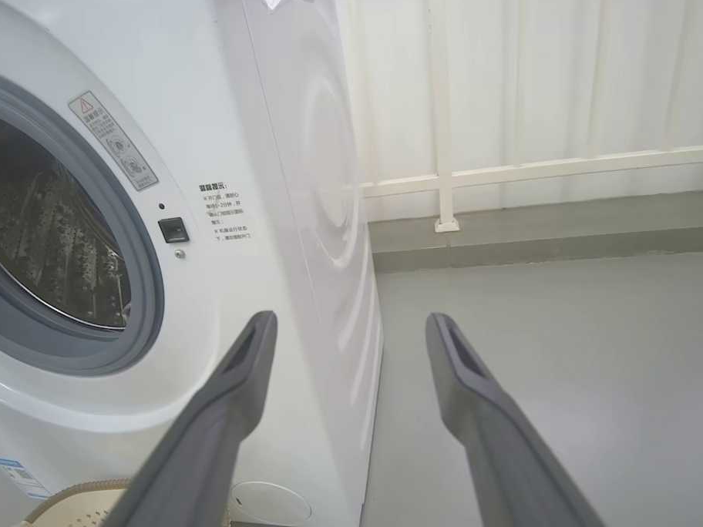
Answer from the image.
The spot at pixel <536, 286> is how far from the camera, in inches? Its depth is about 39.0 in.
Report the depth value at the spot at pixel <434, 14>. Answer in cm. Estimated at 103.4 cm.
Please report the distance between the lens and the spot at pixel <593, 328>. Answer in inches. That's 32.0 in.
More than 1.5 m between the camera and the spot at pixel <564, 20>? no
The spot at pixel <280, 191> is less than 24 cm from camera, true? no
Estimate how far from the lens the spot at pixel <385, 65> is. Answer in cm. Around 115.7 cm.
